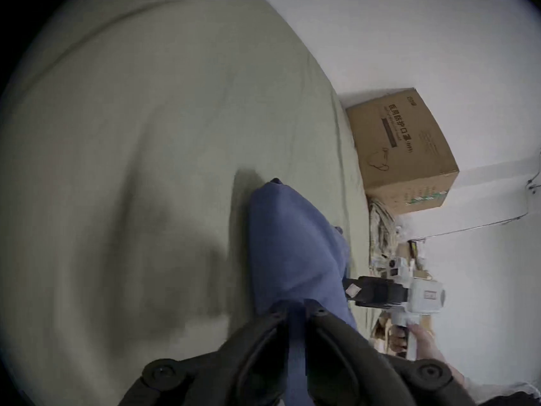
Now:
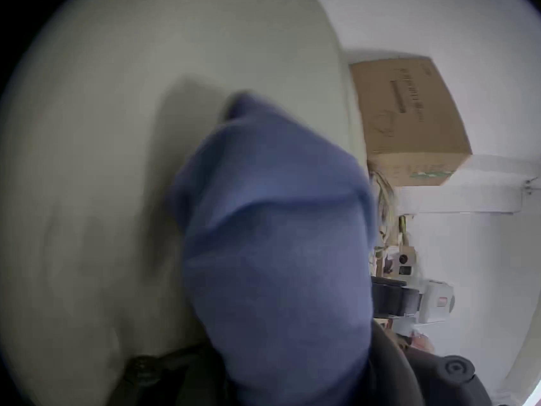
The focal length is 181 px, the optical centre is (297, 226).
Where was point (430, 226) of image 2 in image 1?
[440, 248]
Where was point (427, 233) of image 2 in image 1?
[439, 255]
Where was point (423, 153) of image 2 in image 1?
[415, 181]
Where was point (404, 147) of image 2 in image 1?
[397, 178]
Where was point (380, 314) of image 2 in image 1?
[371, 302]
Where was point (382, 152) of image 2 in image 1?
[379, 185]
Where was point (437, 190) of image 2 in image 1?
[440, 211]
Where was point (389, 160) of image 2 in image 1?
[386, 191]
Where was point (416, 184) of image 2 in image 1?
[416, 209]
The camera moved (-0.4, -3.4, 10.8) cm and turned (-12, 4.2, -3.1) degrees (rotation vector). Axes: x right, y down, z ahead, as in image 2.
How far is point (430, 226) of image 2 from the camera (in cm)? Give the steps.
Same point in image 1: (440, 248)
Lens distortion: too large to triangulate
Estimated depth ~ 252.9 cm
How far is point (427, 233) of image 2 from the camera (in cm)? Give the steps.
Same point in image 1: (439, 255)
Lens distortion: too large to triangulate
Estimated depth ~ 253.3 cm
